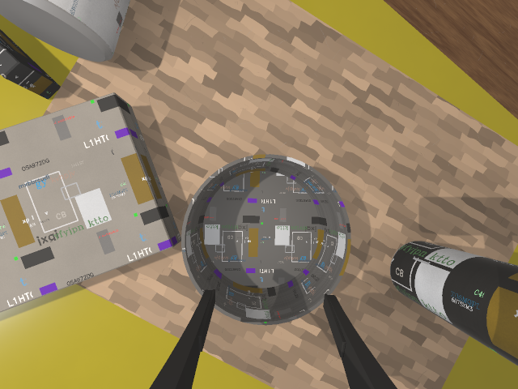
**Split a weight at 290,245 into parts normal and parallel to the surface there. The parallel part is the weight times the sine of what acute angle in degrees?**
0

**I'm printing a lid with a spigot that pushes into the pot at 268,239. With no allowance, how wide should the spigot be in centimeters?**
11.1

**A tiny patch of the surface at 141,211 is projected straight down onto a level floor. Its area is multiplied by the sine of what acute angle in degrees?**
90

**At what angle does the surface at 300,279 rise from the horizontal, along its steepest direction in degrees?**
81

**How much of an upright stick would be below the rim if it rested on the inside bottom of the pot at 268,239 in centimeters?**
4.9

